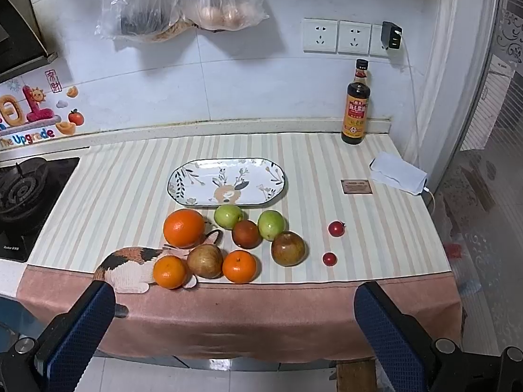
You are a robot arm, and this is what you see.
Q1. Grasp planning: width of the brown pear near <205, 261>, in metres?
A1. Maybe 0.069 metres.

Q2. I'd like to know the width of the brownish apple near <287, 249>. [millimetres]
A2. I'd estimate 71 millimetres.

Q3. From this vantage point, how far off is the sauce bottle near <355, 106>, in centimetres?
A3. I'd estimate 70.3 centimetres.

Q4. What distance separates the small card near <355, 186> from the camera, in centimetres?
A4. I'd say 68.1 centimetres.

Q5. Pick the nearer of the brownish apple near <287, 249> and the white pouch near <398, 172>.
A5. That would be the brownish apple.

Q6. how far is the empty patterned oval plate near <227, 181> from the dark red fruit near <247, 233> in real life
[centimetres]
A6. ~19.4 centimetres

